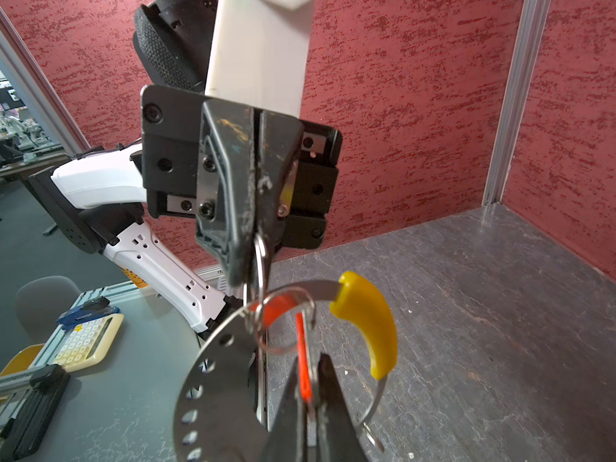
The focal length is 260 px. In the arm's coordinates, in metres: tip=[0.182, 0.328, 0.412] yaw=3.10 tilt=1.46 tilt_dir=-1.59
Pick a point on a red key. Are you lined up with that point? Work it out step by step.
Red key: pixel (303, 380)
Going straight down, the gripper lands at: (303, 372)
Error right in the picture ≈ 0.003 m
Error up in the picture ≈ -0.009 m
Picture right, in the arm's axes = (cos(yaw), sin(yaw)) = (cos(3.10), sin(3.10)) = (-0.999, 0.042)
Picture up, in the arm's axes = (-sin(yaw), cos(yaw)) = (-0.042, -0.999)
Move = error right · picture right + error up · picture up = 0.003 · (-0.999, 0.042) + (-0.009) · (-0.042, -0.999) = (-0.003, 0.009) m
Goal = tip + move = (0.182, 0.328) + (-0.003, 0.009) = (0.179, 0.337) m
Distance to move = √((-0.003)² + 0.009²) = 0.009 m
Lined up (within 0.02 m)? 0.009 < 0.02, so yes
